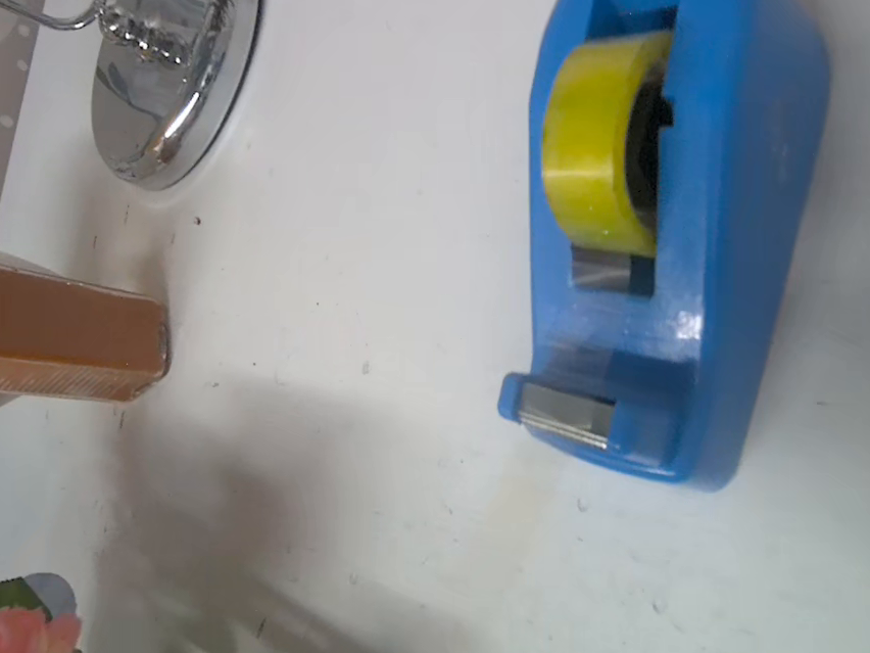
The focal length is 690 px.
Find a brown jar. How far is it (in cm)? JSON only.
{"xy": [2, 329], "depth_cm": 29.2}
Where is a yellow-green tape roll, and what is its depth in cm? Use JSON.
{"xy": [608, 70], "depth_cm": 14.3}
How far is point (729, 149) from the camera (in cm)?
14.3
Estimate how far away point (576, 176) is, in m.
0.14
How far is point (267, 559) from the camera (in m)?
0.28
